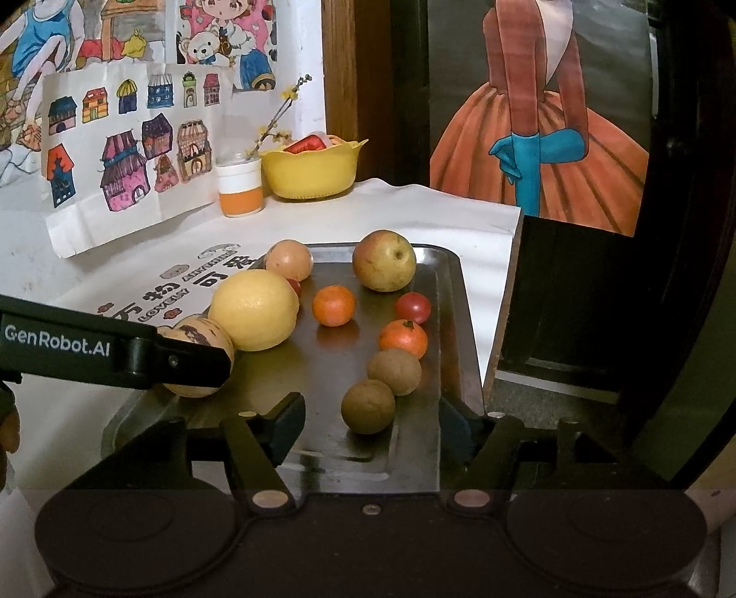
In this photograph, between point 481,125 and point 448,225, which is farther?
point 481,125

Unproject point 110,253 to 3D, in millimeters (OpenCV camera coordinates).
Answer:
(-379, -92, 389)

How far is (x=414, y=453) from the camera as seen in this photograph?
15.8 centimetres

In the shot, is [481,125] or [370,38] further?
[481,125]

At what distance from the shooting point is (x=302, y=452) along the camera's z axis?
0.163m

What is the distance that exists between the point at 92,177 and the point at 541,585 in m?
0.549

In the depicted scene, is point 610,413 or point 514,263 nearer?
point 514,263

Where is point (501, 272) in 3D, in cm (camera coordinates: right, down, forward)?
(13.5, -4.6, 33.5)

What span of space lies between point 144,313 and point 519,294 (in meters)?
0.954

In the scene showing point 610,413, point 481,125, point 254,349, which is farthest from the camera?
point 610,413

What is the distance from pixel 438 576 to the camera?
0.038 metres

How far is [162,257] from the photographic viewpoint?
0.414 meters

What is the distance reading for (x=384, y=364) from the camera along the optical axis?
0.603ft

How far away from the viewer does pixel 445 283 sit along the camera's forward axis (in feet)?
0.970

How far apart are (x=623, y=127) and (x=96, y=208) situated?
110.0 cm

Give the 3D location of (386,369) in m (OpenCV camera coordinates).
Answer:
(0.008, 0.028, 0.182)

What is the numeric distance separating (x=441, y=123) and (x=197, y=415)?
34.74 inches

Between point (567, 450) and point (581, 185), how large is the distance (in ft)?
2.982

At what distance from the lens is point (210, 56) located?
427mm

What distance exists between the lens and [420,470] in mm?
149

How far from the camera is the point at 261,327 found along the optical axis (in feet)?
0.699

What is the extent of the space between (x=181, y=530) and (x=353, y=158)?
637 mm

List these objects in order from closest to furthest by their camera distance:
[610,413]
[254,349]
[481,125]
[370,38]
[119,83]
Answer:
[254,349] < [119,83] < [370,38] < [481,125] < [610,413]
